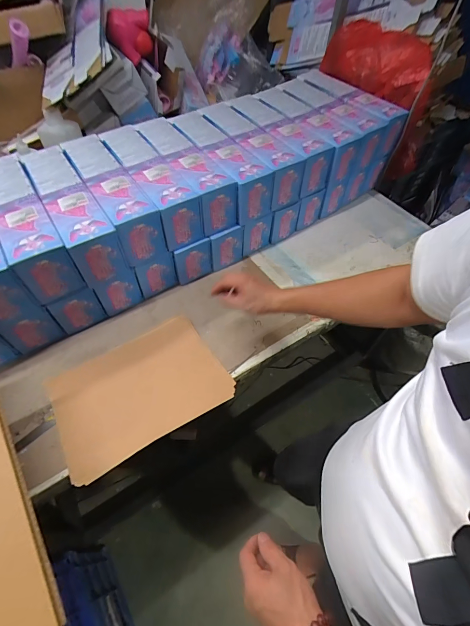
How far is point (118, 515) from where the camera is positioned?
1015mm

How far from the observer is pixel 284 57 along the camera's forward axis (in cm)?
111.6

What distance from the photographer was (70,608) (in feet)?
2.38

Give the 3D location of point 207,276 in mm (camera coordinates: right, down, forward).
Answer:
(-68, -90, 785)

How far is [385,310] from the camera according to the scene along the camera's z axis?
438 mm

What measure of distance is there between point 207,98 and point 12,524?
4.029ft

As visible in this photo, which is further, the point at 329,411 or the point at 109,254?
the point at 329,411

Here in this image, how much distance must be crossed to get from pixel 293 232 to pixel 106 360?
22.82 inches

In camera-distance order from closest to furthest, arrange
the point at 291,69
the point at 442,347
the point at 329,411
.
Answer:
the point at 442,347, the point at 291,69, the point at 329,411

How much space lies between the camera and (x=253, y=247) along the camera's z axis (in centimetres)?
82.5

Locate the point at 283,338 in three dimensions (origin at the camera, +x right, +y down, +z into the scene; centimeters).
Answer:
(10.5, 5.5, 67.7)

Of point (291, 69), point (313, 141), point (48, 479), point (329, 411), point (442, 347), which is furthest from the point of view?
point (329, 411)

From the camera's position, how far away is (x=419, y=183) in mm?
1302

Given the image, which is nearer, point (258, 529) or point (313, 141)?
point (313, 141)

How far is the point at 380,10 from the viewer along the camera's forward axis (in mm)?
917

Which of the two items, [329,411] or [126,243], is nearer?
[126,243]

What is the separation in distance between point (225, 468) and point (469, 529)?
106.2cm

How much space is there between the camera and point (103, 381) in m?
0.61

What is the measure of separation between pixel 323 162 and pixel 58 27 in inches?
30.59

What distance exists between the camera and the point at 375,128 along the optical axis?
2.627ft

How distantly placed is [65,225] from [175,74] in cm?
69.4

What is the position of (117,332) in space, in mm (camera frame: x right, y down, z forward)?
(-254, 41, 683)

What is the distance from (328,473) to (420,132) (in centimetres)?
106.7
